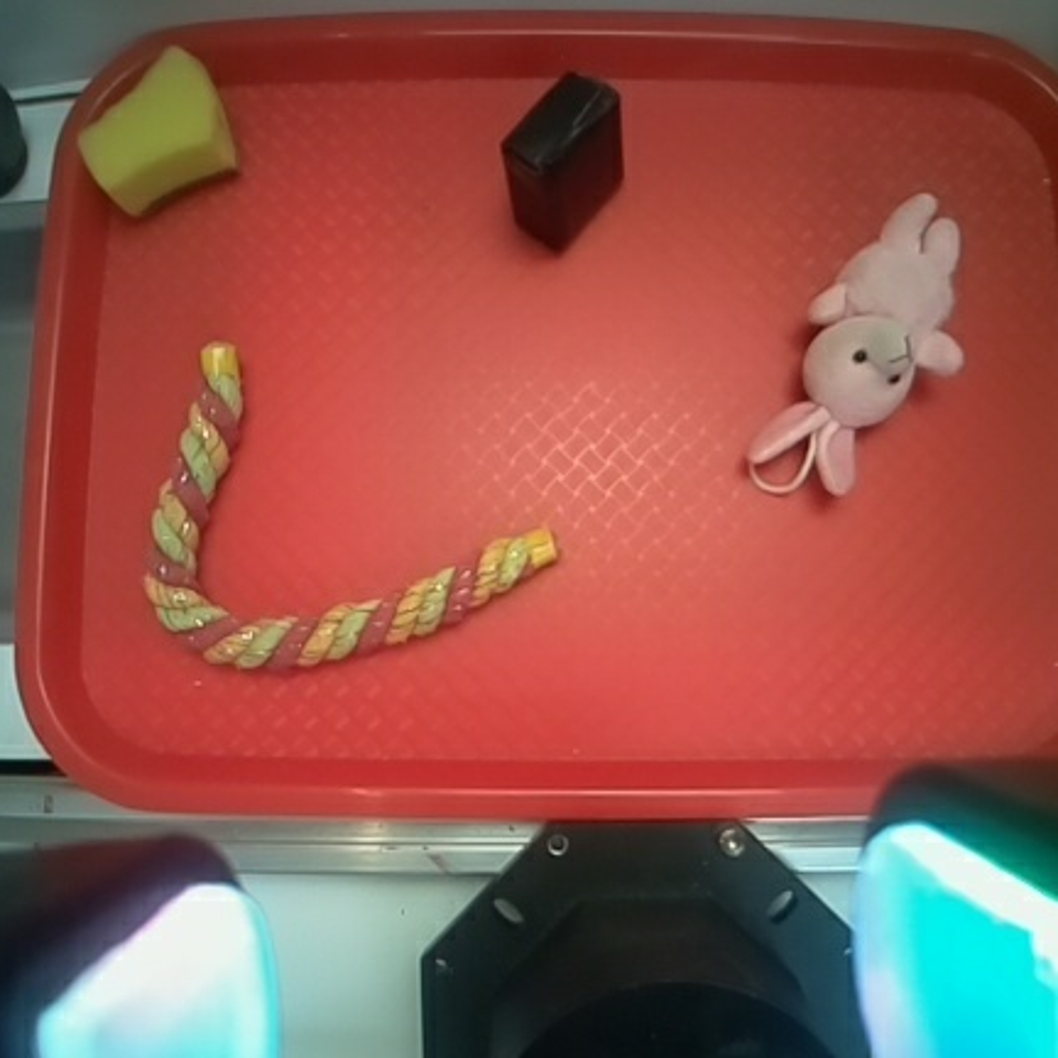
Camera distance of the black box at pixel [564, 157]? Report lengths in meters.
Somewhere near 0.254 meters.
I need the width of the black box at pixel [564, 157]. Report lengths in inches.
2.0 inches wide.
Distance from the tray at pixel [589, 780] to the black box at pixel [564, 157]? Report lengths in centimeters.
It comes to 20.4 centimeters.
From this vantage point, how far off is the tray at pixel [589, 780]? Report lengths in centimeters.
27.5 centimeters or so.
